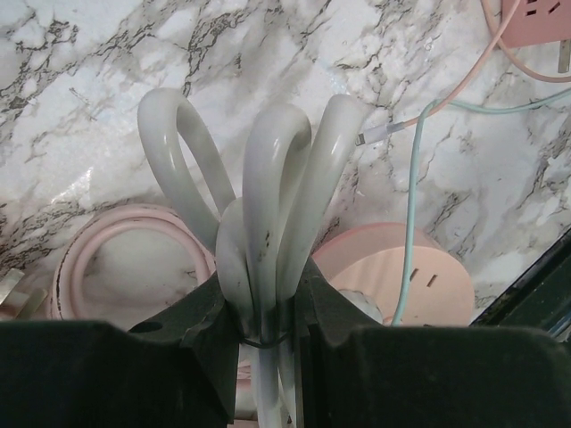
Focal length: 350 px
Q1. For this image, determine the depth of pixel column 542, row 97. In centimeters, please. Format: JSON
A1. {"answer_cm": 25.3}

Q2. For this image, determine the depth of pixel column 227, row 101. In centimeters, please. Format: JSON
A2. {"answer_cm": 19.7}

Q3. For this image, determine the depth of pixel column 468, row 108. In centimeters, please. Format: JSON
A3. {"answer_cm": 24.0}

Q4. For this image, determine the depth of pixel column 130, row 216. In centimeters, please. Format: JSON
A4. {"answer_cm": 19.3}

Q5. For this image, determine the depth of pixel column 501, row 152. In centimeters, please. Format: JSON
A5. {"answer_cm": 25.9}

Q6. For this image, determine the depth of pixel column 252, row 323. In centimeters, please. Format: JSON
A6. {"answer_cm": 10.6}

